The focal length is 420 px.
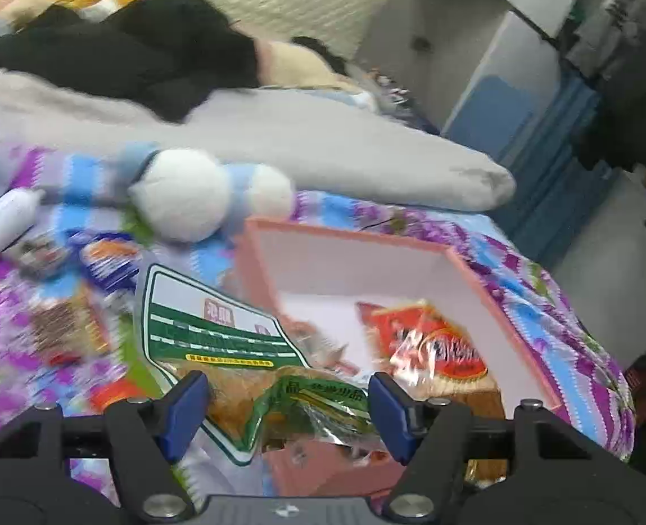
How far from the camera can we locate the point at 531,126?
7.697ft

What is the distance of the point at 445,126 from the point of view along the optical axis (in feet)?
6.859

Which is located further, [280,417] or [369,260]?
[369,260]

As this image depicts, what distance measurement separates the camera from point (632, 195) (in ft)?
6.393

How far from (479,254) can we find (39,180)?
2.872 feet

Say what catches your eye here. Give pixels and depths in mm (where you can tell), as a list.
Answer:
- blue-and-white plush toy (189,198): 534 mm
- pink box (476,288): 594 mm
- green-and-white snack bag (212,339)

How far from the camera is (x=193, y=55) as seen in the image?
33.71 inches

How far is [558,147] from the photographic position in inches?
89.98

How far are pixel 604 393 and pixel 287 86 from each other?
3.909 feet

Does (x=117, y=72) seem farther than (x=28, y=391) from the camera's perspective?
Yes

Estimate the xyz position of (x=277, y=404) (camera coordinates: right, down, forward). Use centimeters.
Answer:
(-1.6, 5.2, 14.7)

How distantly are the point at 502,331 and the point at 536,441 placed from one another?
51.7 cm

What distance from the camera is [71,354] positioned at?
1.229 ft

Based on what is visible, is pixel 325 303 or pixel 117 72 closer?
pixel 325 303

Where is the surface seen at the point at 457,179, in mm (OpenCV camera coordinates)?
(369, -228, 1095)

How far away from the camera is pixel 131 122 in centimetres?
66.7

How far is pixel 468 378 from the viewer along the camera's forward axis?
21.3 centimetres

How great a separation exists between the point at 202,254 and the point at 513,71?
6.890ft
